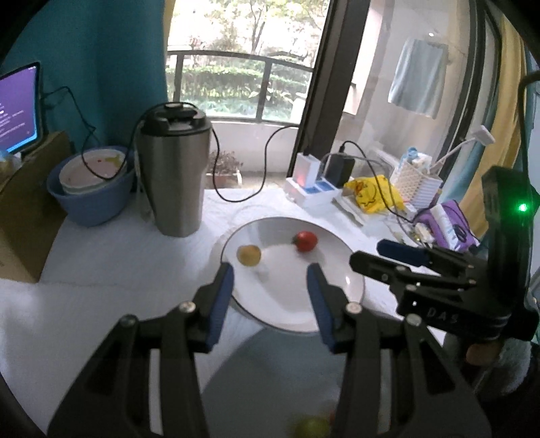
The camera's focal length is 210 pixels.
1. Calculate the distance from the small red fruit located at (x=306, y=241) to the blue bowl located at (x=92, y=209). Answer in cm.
30.1cm
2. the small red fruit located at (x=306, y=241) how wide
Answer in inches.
1.2in
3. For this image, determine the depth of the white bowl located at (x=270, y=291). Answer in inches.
9.1in
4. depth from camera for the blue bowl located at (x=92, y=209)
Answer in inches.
8.1in
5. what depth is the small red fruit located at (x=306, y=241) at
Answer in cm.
27.6cm
